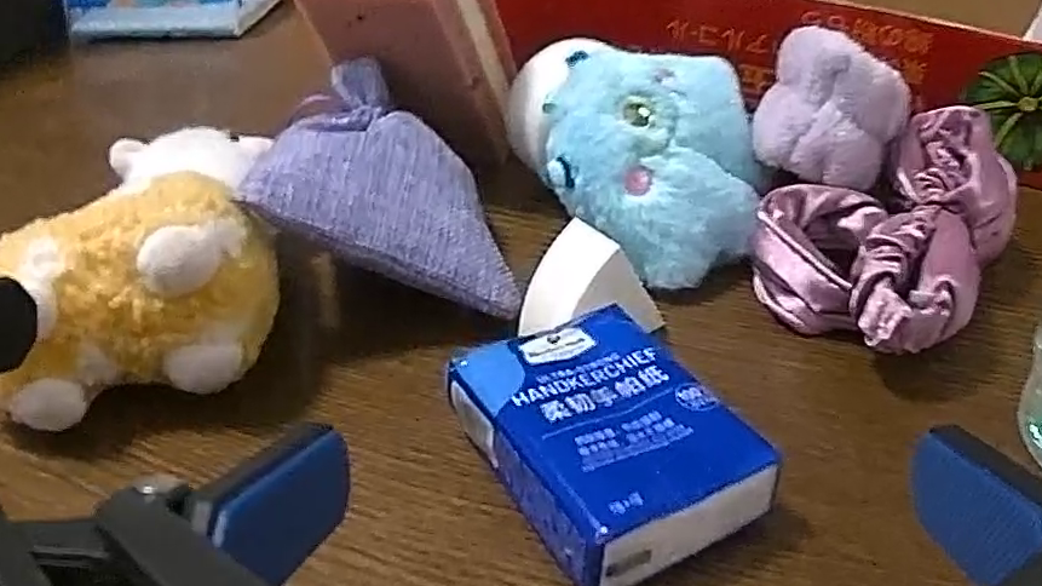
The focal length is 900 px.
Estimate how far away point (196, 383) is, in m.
0.23
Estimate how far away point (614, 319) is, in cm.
24.6
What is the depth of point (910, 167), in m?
0.31
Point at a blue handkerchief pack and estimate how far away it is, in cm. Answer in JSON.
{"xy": [617, 442], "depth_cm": 20.2}
